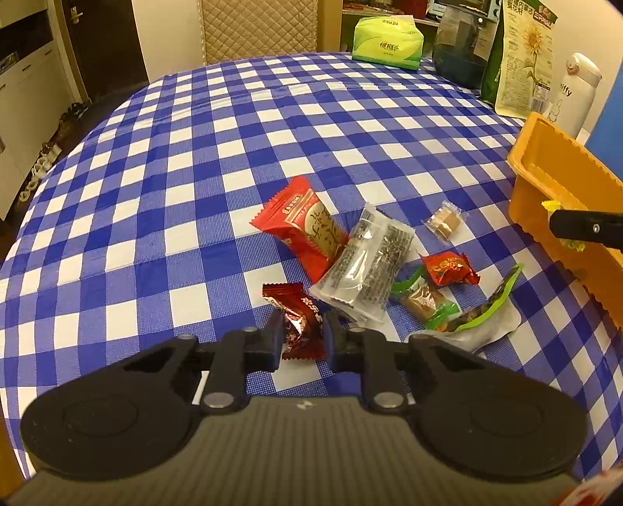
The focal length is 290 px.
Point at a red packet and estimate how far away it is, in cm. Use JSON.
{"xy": [295, 215], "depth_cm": 18.0}
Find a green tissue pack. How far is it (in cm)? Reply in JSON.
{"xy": [392, 41], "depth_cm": 42.7}
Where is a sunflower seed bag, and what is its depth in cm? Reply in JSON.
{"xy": [518, 72], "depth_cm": 34.4}
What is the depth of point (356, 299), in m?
0.168
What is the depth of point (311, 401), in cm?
6.0
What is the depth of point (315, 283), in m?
0.183
